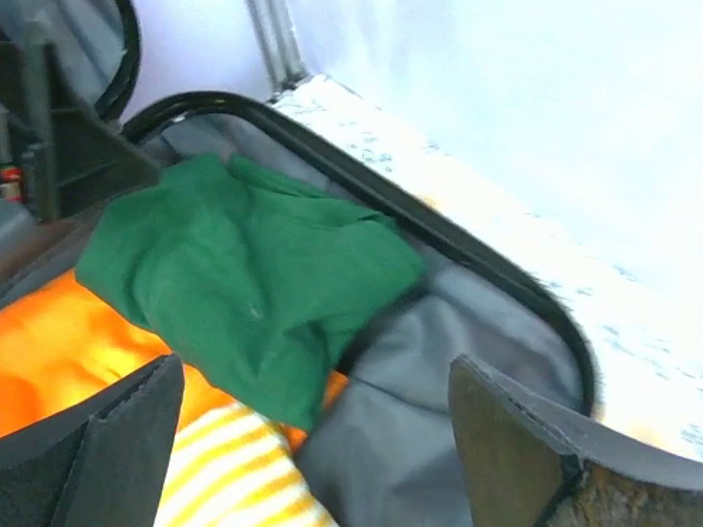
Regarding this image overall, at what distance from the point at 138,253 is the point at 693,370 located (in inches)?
16.14

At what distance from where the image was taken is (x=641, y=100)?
13.74 inches

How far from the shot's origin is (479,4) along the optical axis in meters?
0.401

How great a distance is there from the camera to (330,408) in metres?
0.385

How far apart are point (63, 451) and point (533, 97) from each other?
1.343 feet

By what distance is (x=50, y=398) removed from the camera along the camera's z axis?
0.402 metres

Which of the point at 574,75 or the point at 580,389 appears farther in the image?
the point at 574,75

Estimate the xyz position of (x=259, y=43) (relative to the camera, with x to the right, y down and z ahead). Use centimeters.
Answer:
(-10.5, -24.8, 63.6)

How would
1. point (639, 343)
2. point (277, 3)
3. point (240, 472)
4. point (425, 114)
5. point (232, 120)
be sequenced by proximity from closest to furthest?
point (240, 472)
point (639, 343)
point (232, 120)
point (425, 114)
point (277, 3)

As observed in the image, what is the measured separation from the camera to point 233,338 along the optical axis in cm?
34.2

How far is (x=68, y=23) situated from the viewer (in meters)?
0.428

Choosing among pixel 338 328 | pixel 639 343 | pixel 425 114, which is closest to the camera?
pixel 338 328

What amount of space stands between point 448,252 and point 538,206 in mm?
174

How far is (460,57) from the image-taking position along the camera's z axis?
17.84 inches

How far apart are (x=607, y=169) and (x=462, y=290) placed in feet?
0.477

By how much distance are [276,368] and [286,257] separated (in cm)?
9.2

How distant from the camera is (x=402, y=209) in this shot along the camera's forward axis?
1.221 feet

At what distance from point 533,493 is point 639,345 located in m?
0.373

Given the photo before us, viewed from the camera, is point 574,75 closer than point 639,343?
Yes

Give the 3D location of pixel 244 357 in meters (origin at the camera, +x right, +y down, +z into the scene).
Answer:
(-0.065, 0.057, 0.332)

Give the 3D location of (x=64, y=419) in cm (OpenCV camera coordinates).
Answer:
(-5.1, 2.8, 9.4)

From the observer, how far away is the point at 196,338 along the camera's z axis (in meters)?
0.348

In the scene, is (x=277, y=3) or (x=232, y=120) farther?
(x=277, y=3)
